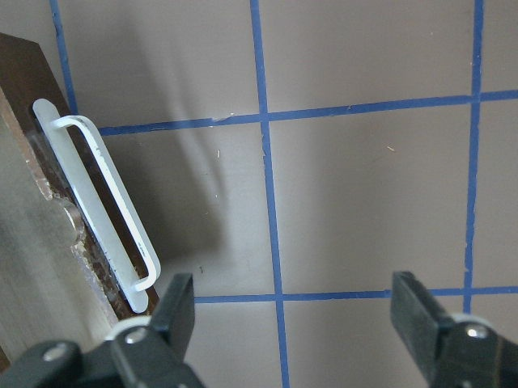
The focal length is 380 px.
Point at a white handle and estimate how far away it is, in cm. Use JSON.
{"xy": [54, 125], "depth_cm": 31.3}
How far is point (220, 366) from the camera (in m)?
0.535
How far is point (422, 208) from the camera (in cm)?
45.3
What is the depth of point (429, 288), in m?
0.476
